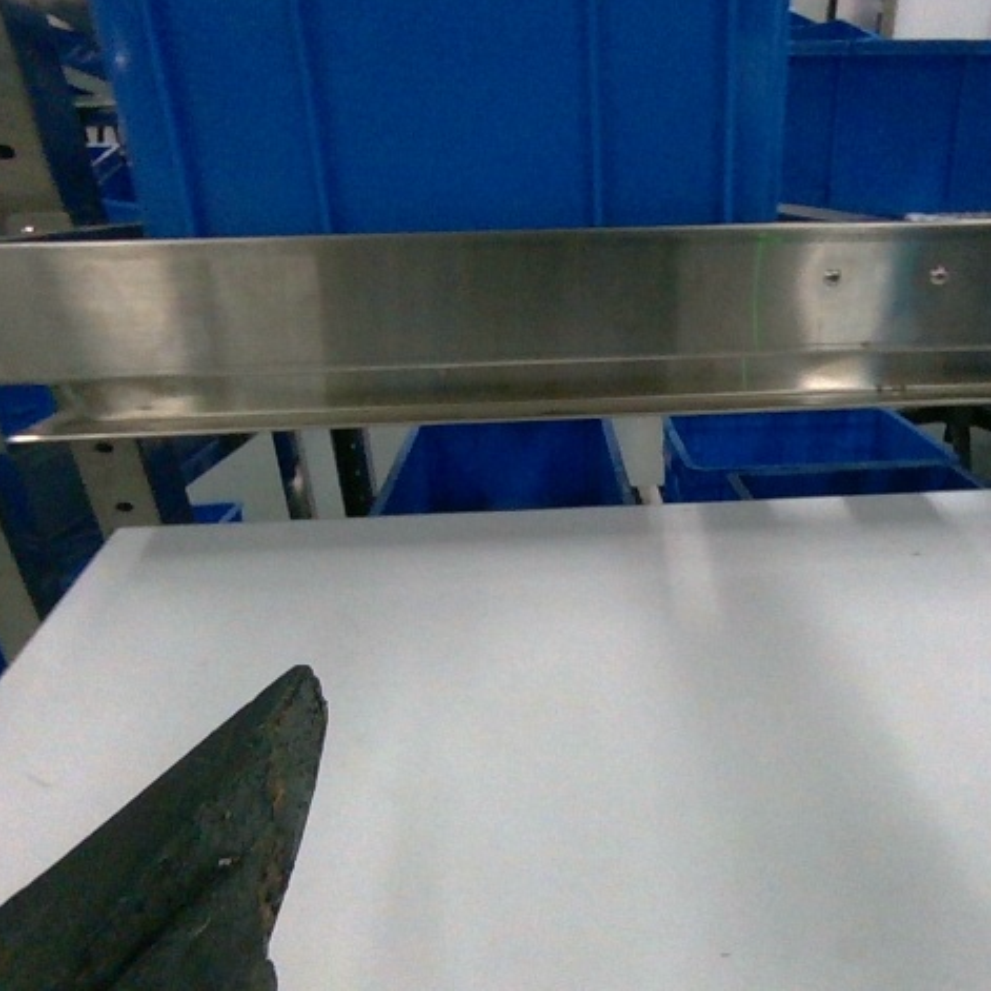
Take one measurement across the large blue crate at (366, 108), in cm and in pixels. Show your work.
Actual size: about 31.7 cm
Edges: (120, 108), (781, 108)
Size in pixels = 781 - 120 = 661 px
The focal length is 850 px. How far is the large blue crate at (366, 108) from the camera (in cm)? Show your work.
Distance from the camera = focal length * actual size / size in pixels = 850 * 31.7 / 661 = 40.8 cm
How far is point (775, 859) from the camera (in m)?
0.322
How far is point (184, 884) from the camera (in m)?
0.071
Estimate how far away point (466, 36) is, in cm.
39.0
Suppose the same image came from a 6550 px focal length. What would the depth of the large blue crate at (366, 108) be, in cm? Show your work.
Distance from the camera = focal length * actual size / size in pixels = 6550 * 31.7 / 661 = 314.1 cm
